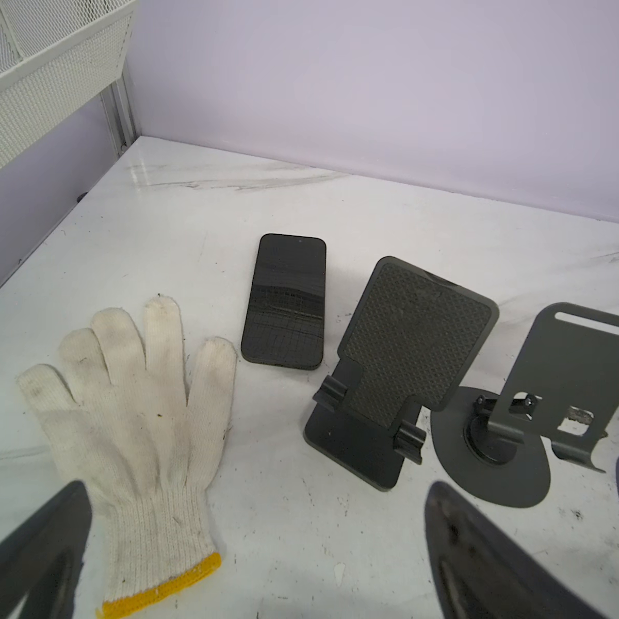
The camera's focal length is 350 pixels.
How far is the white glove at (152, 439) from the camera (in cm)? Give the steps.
True span ≈ 21.7 cm
Endpoints: (107, 308), (200, 580)
Apparent span = √((200 − 107)² + (580 − 308)²) = 287 px
Depth = focal length × true span / apparent span = 350 × 21.7 / 287 = 26.5 cm
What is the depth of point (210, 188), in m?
0.445
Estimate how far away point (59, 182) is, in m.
0.433
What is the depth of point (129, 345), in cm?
29.9
